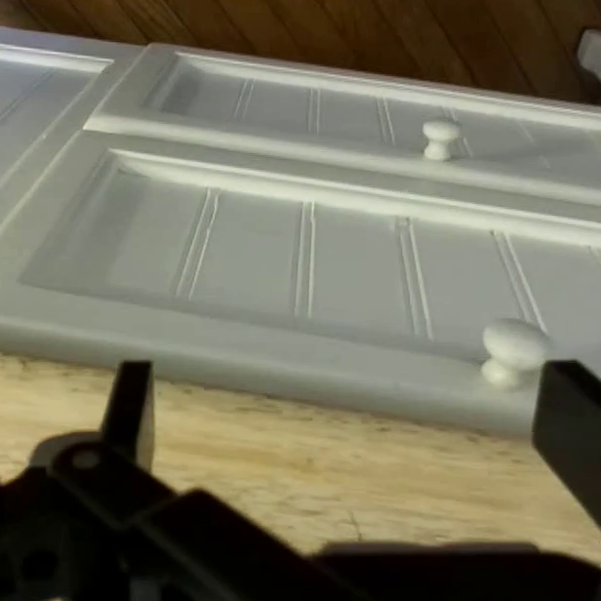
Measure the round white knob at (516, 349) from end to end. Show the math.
True size ≈ 2.6 cm
Edges: (515, 387), (518, 320)
Apparent size = √((518 - 515)² + (387 - 320)²) = 67 px
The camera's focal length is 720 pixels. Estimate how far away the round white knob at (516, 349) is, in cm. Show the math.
Depth = focal length × true size / apparent size = 720 × 2.6 / 67 = 27.9 cm
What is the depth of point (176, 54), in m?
0.61
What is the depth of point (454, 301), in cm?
34.8
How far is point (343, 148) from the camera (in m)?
0.47
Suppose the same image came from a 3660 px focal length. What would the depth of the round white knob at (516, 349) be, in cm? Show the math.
Depth = focal length × true size / apparent size = 3660 × 2.6 / 67 = 142.0 cm
